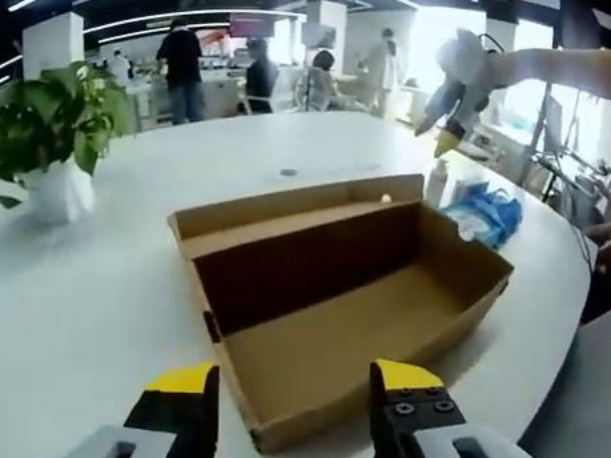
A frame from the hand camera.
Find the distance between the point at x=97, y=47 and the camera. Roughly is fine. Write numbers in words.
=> One hundred forty-eight inches.
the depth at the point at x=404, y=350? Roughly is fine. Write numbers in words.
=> Ten inches.
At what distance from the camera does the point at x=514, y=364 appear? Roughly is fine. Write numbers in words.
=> Nine inches.
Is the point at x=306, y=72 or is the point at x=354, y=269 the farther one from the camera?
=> The point at x=306, y=72.
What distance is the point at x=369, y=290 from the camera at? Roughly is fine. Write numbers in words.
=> Thirteen inches.
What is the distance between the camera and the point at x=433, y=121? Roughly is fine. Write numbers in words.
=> Sixteen inches.
